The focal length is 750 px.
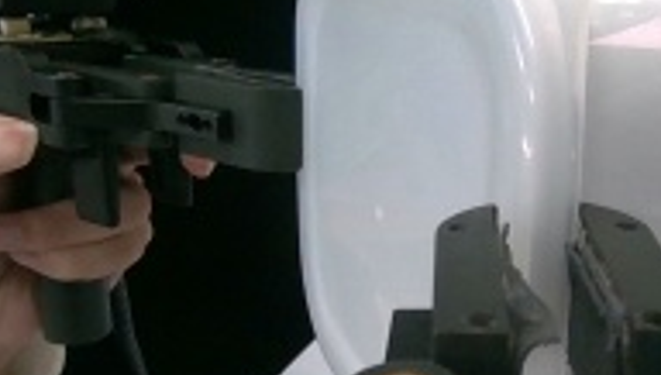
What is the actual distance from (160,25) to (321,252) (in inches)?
40.26

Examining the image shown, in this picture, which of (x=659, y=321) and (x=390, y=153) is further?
(x=390, y=153)

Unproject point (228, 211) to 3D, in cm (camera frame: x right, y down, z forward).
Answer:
(-16.0, 4.1, 129.4)

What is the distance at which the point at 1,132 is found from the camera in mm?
237

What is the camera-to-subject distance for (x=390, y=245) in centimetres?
18.5

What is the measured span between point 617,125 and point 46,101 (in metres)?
0.175

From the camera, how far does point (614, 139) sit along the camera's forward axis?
121 millimetres

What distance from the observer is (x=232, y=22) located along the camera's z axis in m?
1.215

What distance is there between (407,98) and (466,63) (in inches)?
1.43

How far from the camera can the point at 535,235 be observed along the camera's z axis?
0.108 meters

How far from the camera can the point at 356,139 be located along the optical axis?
0.648 feet

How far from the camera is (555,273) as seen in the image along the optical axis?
0.110 metres

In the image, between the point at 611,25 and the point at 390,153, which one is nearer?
the point at 611,25

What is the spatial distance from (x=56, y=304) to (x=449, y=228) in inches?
8.98

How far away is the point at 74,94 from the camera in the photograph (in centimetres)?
22.8

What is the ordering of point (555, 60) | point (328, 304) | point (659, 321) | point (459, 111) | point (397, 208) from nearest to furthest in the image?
point (659, 321) < point (555, 60) < point (459, 111) < point (397, 208) < point (328, 304)

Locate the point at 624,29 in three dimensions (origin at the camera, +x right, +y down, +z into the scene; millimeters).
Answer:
(51, -28, 124)

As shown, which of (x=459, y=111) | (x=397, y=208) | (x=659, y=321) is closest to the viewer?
(x=659, y=321)

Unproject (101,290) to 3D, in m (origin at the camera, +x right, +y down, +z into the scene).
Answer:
(-0.085, 0.040, 0.304)

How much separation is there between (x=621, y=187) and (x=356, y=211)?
8.7 cm

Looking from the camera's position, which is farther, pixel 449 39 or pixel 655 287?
pixel 449 39

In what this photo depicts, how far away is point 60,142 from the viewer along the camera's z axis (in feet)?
0.757

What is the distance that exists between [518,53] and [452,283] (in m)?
0.040
